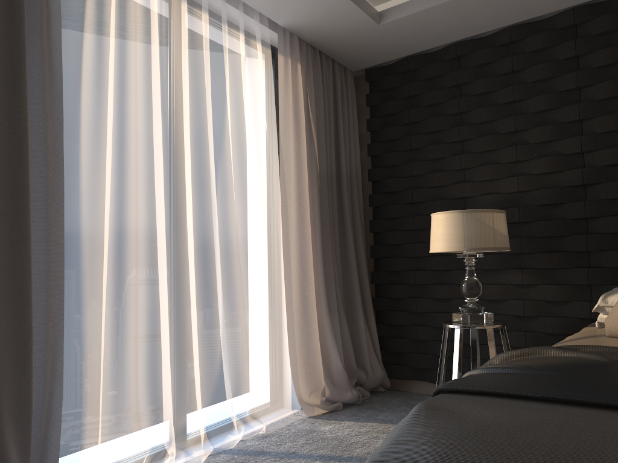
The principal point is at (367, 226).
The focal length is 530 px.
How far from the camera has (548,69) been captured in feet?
10.9

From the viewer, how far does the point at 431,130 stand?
3811 millimetres

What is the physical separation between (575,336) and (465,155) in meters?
1.55

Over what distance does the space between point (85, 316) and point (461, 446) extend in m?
1.61

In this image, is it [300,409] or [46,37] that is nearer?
[46,37]

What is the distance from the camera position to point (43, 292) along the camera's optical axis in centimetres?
190

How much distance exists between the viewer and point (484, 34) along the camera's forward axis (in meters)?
3.70

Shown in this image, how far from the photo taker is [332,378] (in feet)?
11.6

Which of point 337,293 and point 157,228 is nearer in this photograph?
point 157,228

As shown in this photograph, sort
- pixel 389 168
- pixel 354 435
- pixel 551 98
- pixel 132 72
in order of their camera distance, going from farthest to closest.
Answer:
pixel 389 168 → pixel 551 98 → pixel 354 435 → pixel 132 72

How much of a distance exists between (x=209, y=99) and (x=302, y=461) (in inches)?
74.8

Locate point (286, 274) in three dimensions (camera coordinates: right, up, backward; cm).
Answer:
(-51, -31, -335)

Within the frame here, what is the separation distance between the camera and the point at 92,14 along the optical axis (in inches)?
89.8

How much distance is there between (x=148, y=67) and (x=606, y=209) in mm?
2585

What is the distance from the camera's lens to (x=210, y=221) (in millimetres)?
2761

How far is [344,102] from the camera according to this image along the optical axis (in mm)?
4108

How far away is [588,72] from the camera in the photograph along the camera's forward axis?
10.5 ft

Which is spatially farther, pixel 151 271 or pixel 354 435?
pixel 354 435

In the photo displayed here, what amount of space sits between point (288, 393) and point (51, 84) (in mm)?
2207

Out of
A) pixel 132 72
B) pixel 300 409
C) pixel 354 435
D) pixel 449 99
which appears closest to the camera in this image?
pixel 132 72

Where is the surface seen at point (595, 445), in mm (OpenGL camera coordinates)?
(496, -477, -1154)

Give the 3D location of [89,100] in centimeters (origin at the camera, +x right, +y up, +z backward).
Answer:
(-117, 53, -223)

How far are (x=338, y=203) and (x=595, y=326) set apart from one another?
194 centimetres
